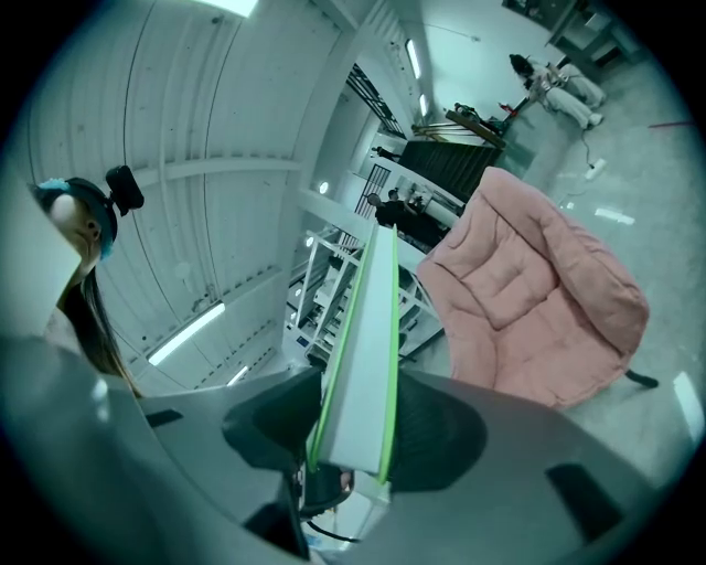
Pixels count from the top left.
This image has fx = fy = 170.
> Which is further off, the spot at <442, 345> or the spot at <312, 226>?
the spot at <312, 226>
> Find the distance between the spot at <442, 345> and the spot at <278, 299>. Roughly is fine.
11 ft
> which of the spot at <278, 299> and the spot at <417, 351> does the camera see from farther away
the spot at <278, 299>
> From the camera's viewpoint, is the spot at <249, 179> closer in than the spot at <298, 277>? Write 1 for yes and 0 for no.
1
